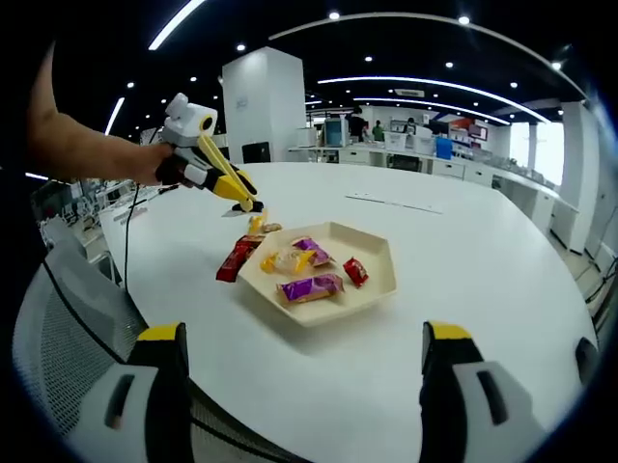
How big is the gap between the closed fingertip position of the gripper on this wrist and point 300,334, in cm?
9.4

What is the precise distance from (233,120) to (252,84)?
2.319 feet

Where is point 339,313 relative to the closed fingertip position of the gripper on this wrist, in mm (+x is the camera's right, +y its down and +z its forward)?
(22, 23, 66)

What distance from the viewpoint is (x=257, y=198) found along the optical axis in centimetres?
65.1

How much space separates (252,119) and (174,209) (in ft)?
8.848

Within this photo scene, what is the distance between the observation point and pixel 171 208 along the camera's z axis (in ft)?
2.166

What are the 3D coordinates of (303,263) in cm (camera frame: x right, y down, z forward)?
(-0.4, 3.9, 27.6)

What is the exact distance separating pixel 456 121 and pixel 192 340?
24.945ft

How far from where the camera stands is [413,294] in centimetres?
23.8

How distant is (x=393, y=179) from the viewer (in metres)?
0.794

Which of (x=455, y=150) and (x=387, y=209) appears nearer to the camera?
(x=387, y=209)

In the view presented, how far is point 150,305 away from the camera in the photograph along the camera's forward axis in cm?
23.2

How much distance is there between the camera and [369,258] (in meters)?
0.313

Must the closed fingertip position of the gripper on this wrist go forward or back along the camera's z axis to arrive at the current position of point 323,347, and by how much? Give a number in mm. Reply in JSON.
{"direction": "forward", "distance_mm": 59}

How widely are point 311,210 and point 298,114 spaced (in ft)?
10.736

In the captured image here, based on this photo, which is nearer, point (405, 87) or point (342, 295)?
point (342, 295)

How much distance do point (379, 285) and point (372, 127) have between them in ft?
22.493

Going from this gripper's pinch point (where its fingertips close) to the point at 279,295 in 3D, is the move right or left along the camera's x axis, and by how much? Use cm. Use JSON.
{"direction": "left", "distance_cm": 4.5}

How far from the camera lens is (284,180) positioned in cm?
85.5

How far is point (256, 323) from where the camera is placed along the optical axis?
219 millimetres

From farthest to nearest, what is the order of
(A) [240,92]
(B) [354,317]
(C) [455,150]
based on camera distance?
(C) [455,150]
(A) [240,92]
(B) [354,317]

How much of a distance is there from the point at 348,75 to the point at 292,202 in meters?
5.372

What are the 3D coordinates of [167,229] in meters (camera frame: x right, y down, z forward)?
(-0.400, -0.019, 0.487)

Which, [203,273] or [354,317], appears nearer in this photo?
[354,317]

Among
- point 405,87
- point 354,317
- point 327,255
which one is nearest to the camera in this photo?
point 354,317

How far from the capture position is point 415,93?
4.268 meters

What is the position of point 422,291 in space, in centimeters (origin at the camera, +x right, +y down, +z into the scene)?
(16.0, 7.7, 23.9)
